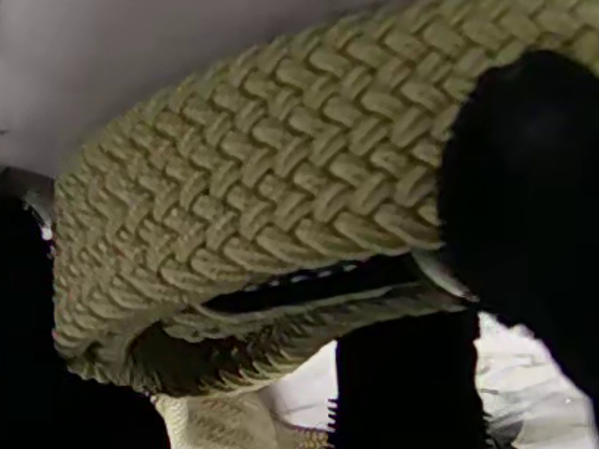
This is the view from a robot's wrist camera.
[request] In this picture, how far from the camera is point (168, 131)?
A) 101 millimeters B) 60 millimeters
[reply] A)
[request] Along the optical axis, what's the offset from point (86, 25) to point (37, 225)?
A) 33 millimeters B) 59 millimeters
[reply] A)
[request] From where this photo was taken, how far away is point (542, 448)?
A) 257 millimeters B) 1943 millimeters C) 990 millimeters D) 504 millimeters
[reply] D)
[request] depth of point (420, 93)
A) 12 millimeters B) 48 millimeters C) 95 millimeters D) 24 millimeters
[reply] C)
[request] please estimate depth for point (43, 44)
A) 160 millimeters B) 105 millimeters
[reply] B)
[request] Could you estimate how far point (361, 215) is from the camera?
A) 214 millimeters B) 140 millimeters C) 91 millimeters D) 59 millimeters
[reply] C)
